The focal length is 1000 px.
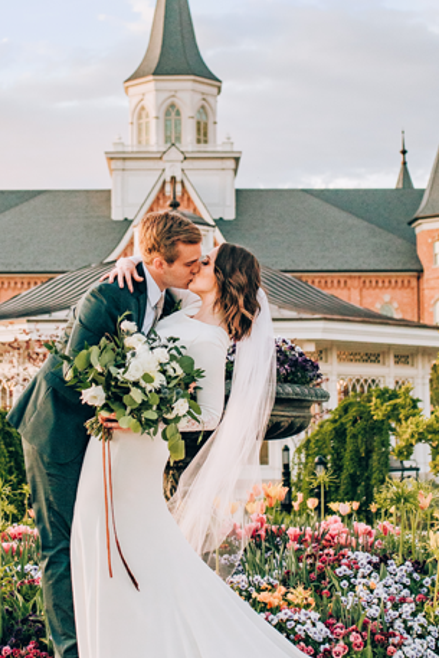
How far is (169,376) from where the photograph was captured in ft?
12.6

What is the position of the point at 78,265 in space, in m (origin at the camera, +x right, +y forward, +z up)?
(-6.76, 47.32, 3.03)

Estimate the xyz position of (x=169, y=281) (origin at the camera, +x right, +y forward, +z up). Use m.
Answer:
(-0.22, 4.22, 0.20)

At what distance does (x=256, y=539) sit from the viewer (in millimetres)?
6367

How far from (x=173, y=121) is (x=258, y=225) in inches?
272

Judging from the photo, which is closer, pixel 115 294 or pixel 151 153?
pixel 115 294

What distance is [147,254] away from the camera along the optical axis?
4.20 m

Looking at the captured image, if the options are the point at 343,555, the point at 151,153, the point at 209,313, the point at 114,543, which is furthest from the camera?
the point at 151,153

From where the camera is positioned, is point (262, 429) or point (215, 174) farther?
point (215, 174)

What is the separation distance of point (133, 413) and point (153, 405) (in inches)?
3.5

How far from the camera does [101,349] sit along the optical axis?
3.80m

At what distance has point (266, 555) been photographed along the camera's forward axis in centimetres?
609

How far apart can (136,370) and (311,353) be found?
56.0 feet

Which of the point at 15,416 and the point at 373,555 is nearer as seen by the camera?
the point at 15,416

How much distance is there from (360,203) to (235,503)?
167 feet

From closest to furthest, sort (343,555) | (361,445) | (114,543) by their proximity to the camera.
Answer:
1. (114,543)
2. (343,555)
3. (361,445)

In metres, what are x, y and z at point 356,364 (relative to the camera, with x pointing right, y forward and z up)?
(3.09, 22.85, -0.81)

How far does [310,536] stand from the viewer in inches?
245

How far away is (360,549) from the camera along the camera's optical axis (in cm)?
639

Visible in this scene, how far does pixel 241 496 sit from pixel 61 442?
1.02m

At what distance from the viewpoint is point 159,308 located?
14.0 feet

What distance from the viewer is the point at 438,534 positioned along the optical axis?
542cm

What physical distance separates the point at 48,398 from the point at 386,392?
12.2 m
